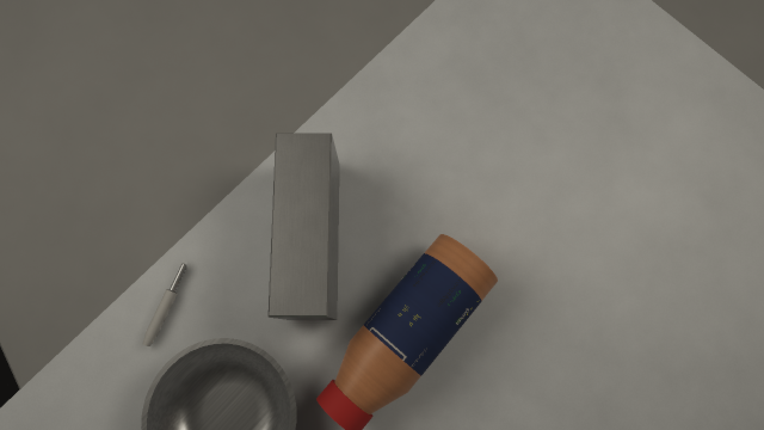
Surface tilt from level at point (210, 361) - 48 deg
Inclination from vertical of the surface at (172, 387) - 34 deg
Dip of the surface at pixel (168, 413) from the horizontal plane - 51 deg
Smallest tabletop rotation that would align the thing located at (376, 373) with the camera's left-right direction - 49 deg
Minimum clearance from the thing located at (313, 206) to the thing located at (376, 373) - 15 millimeters
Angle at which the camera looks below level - 78 deg
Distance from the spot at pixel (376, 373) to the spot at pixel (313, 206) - 93 millimeters
